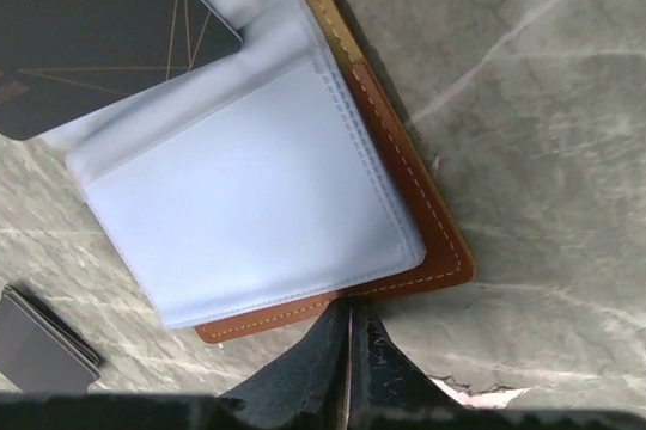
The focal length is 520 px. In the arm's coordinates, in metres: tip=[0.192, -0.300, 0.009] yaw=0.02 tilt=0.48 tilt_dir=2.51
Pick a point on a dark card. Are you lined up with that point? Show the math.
Dark card: pixel (61, 34)
Going straight down, the gripper lands at: (358, 303)
Gap right in the image: about -0.054 m
Gap up in the image: about 0.075 m
Image right, in the arm's axes = (cos(yaw), sin(yaw)) = (cos(0.02), sin(0.02)) = (1.000, 0.020)
Image up, in the arm's axes = (-sin(yaw), cos(yaw)) = (-0.020, 1.000)
Move = gap right * image right + gap up * image up = -0.054 * (1.000, 0.020) + 0.075 * (-0.020, 1.000) = (-0.056, 0.074) m
New position = tip + move = (0.192, -0.300) + (-0.056, 0.074) = (0.136, -0.226) m
Length of the move = sqrt((-0.056)^2 + 0.074^2) = 0.093 m
Lined up (within 0.02 m)? 0.093 >= 0.02, so no
